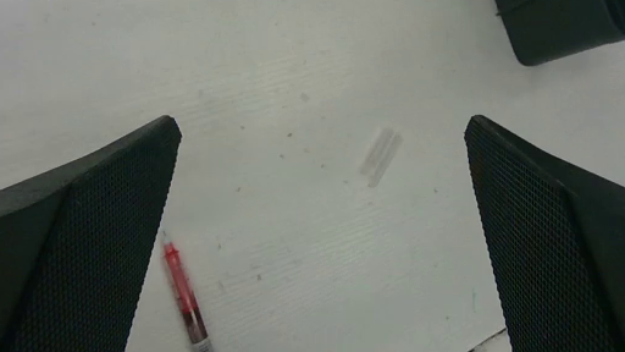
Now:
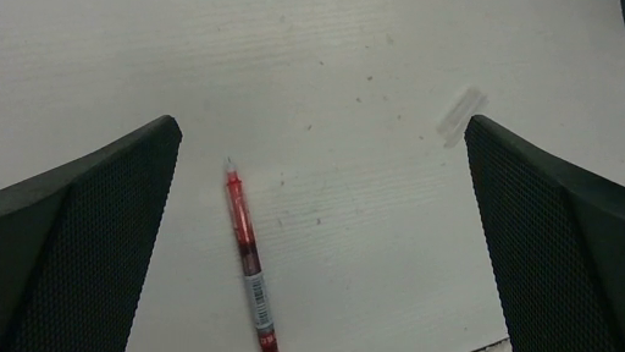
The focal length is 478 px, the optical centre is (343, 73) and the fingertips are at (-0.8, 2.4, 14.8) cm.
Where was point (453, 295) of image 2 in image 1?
[399, 327]
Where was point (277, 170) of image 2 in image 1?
[213, 234]
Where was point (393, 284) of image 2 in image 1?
[339, 326]
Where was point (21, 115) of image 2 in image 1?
out of view
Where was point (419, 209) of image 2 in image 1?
[353, 250]
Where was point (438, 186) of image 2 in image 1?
[368, 224]
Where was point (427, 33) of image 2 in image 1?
[338, 86]
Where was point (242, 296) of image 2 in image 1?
out of view
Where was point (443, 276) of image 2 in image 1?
[387, 311]
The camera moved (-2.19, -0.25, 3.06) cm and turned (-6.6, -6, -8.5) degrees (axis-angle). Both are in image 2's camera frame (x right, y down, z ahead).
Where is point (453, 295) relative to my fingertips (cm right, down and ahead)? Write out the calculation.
In image 1: (399, 327)
Lens distortion: small
With the camera's turn undone = (399, 327) rotated by (6.6, 6, 8.5) degrees = (413, 272)
Parallax in x = 413 − 453 = -40 px
Pixels from centre = 413 − 343 = 70 px
Depth = (focal length × move right − pixels from centre × move ahead) ÷ parallax = (478 × (-2.19) − 70 × 3.06) ÷ (-40) = (-1046.82 − 214.2) ÷ (-40) = -1261.02 ÷ (-40) = 31.5 cm
Right of the camera ≈ 7.3 cm
Down from the camera ≈ 14.8 cm
Offset = (right, down, depth) − fingertips = (7.3, 14.8, 31.5) − (-0.8, 2.4, 14.8) = (8.1, 12.4, 16.7) cm
Between the fingers? no
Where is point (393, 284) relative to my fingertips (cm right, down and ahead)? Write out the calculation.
In image 1: (339, 326)
Lens distortion: small
With the camera's turn undone = (339, 326) rotated by (6.6, 6, 8.5) degrees = (356, 260)
Parallax in x = 356 − 393 = -37 px
Pixels from centre = 356 − 343 = 13 px
Depth = (focal length × move right − pixels from centre × move ahead) ÷ parallax = (478 × (-2.19) − 13 × 3.06) ÷ (-37) = (-1046.82 − 39.78) ÷ (-37) = -1086.6 ÷ (-37) = 29.4 cm
Right of the camera = (x − centre x) × depth ÷ focal length = (393 − 343) × 29.4 ÷ 478 = 3.1 cm
Down from the camera = (y − centre y) × depth ÷ focal length = (284 − 73) × 29.4 ÷ 478 = 13.0 cm
Offset = (right, down, depth) − fingertips = (3.1, 13.0, 29.4) − (-0.8, 2.4, 14.8) = (3.9, 10.6, 14.6) cm
Between the fingers? no
